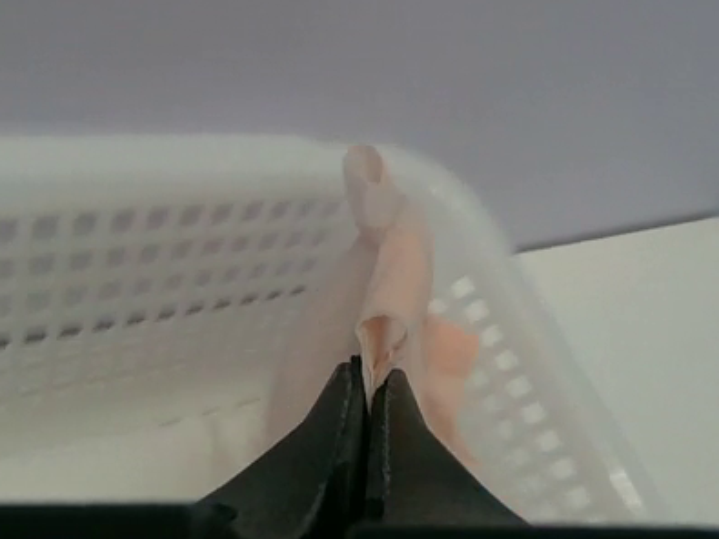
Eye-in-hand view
What distance separates the spot at (272,323) from the camera? Answer in a sentence.
The distance between the lens and the spot at (272,323) is 10.8 in.
Check: the spot at (517,237) nearer than 10 in to camera?
nope
distance camera the spot at (79,217)
Answer in a sentence.
The spot at (79,217) has a depth from the camera of 7.7 in.
Give me the range from the camera to the spot at (557,208). Answer in a sentence.
From where the picture was taken, the spot at (557,208) is about 16.1 in away.
How far would I have to move to get from the spot at (283,243) to the spot at (557,208) in a straight line? Answer in a sentence.
The distance from the spot at (283,243) to the spot at (557,208) is 8.7 in.
